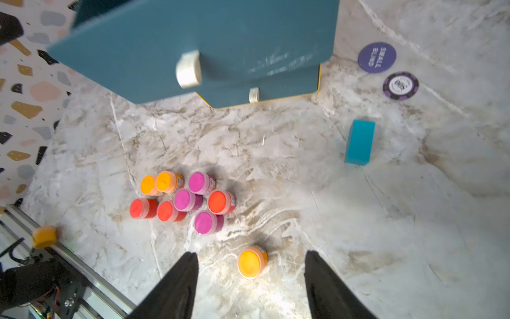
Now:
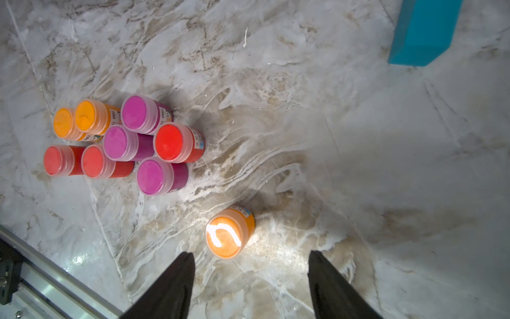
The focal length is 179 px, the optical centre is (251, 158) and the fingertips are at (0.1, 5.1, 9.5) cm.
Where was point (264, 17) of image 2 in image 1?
[274, 129]
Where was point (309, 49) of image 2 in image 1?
[300, 150]
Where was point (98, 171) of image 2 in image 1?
[168, 217]
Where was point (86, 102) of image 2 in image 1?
[165, 173]
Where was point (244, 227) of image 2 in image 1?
[261, 259]
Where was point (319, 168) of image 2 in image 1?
[308, 222]
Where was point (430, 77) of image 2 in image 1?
[367, 172]
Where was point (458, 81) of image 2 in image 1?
[382, 175]
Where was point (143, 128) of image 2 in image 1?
[201, 191]
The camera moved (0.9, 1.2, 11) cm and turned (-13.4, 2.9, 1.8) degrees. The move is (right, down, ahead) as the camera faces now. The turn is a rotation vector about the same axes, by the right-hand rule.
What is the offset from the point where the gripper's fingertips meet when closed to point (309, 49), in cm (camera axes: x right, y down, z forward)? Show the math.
In image 1: (300, 150)
Lens distortion: small, but non-square pixels can throw off triangulation
Depth by eye: about 15.7 cm
Right of the camera: about 5.1 cm
Down from the camera: about -8.9 cm
From the fingertips = (right, down, depth) - fingertips = (5.1, -8.9, 15.7) - (0.1, 5.1, 9.5) = (5.0, -14.0, 6.2) cm
Between the fingers? no
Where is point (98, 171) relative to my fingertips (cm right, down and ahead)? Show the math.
In image 1: (168, 217)
Lens distortion: small
With the camera's turn undone = (168, 217) rotated by (13.4, -2.9, -1.8) degrees = (162, 177)
Shift in x = 162 - 98 = 64 px
Pixels from centre = 162 - 251 = -89 px
Depth = (focal length * move right - pixels from centre * move ahead) / shift = (179 * 0.9 - (-89) * 11) / 64 = (161.1 - (-979)) / 64 = 1140.1 / 64 = 17.8 cm
Right of the camera = (x - centre x) * depth / focal length = (98 - 251) * 17.8 / 179 = -15.2 cm
Down from the camera = (y - centre y) * depth / focal length = (171 - 158) * 17.8 / 179 = 1.3 cm
From the fingertips = (right, down, depth) - fingertips = (-15.2, 1.3, 17.8) - (0.1, 5.1, 9.5) = (-15.3, -3.8, 8.3) cm
Between the fingers? no
